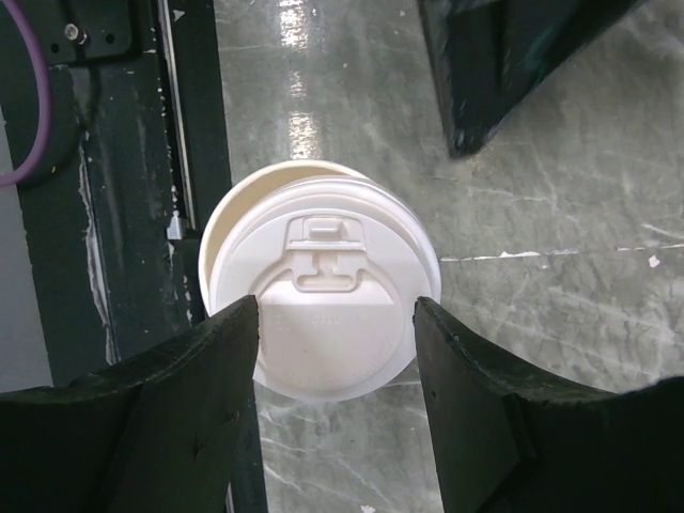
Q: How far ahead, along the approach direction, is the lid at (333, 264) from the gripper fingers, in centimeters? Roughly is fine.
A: Around 1 centimeter.
